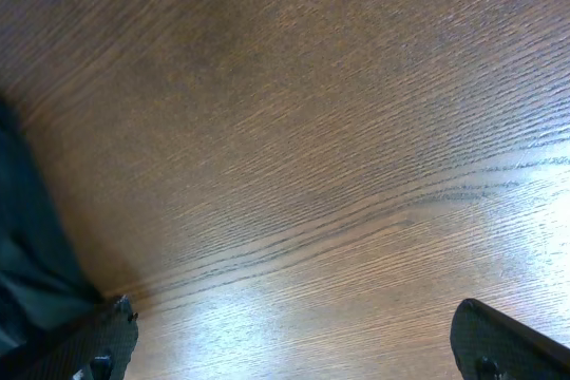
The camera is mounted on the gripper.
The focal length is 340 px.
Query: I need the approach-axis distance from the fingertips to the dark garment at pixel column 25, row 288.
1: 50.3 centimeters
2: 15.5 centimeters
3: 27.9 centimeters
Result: 2
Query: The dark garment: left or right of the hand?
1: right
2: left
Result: 2
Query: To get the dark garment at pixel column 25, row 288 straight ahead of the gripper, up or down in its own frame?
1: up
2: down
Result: 2
